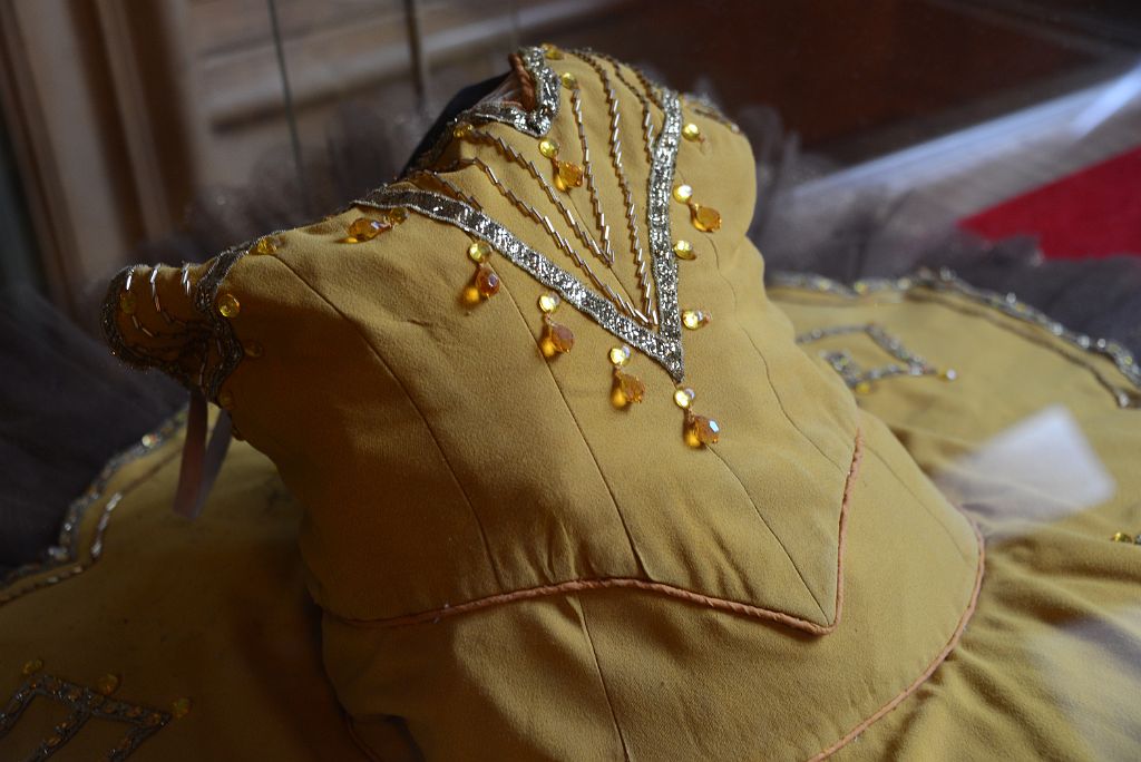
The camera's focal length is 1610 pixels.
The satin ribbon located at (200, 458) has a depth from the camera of 42 inches.
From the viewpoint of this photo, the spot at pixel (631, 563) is 37 inches away.
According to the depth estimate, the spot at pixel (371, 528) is 37 inches from the camera.
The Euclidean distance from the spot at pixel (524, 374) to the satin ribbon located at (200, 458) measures 10 inches.
